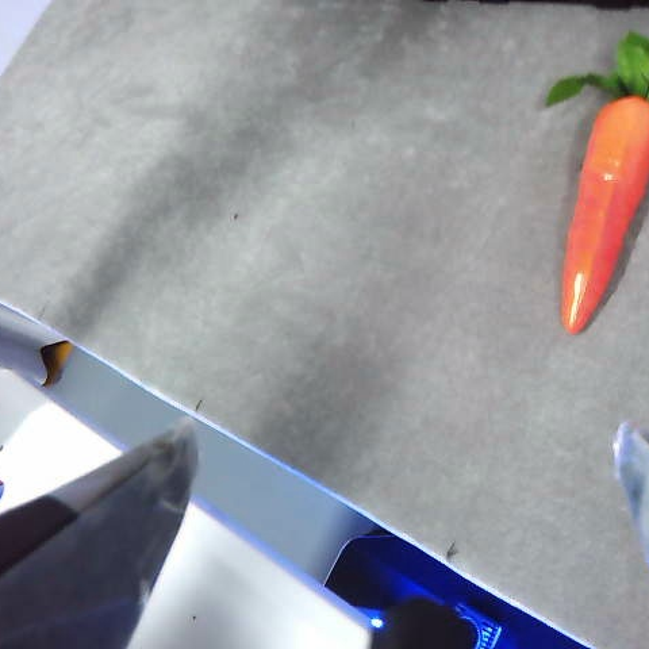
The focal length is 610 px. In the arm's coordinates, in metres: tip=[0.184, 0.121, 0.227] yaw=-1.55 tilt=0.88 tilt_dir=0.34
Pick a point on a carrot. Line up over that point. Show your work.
Carrot: at (610, 191)
Where the gripper would land: (559, 546)
Offset right in the image ≈ 0.052 m
Offset up in the image ≈ 0.186 m
Image right, in the arm's axes = (cos(yaw), sin(yaw)) = (cos(-1.55), sin(-1.55)) = (0.021, -1.000)
Image up, in the arm's axes = (-sin(yaw), cos(yaw)) = (1.000, 0.021)
Move = offset right * image right + offset up * image up = 0.052 * (0.021, -1.000) + 0.186 * (1.000, 0.021) = (0.187, -0.048) m
Goal = tip + move = (0.184, 0.121) + (0.187, -0.048) = (0.371, 0.073) m
Distance to move = sqrt(0.187^2 + (-0.048)^2) = 0.193 m
Already lined up (within 0.02 m)? 0.193 >= 0.02, so no
